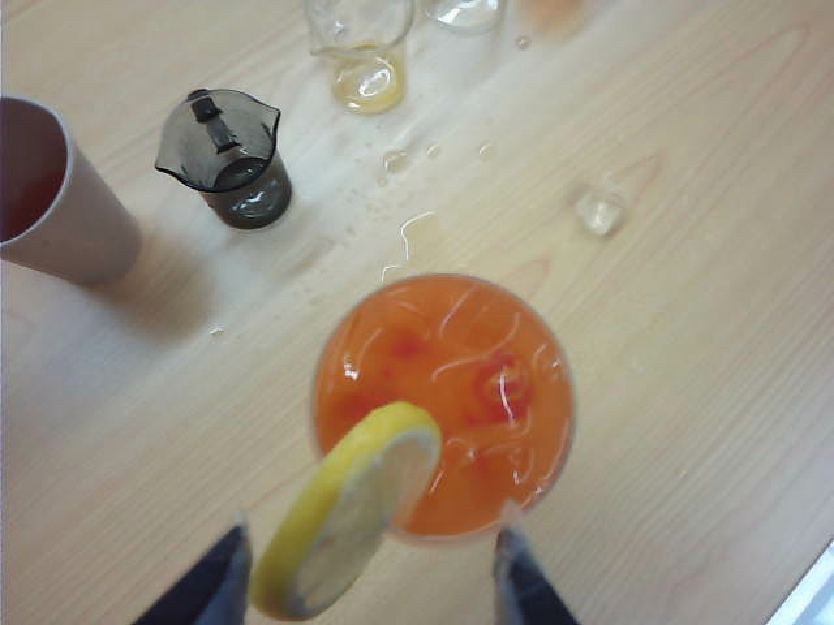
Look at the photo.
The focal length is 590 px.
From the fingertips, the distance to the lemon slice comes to 1 inch.
